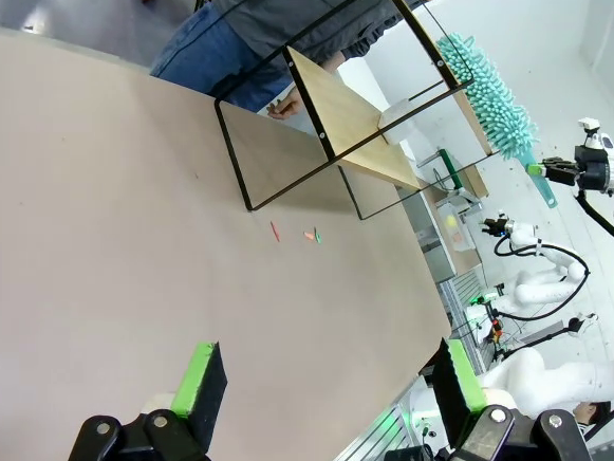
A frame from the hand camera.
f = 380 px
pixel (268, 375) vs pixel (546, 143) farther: pixel (546, 143)
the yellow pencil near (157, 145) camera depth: not in view
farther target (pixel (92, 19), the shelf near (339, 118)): pixel (92, 19)
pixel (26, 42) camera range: 0.361 m
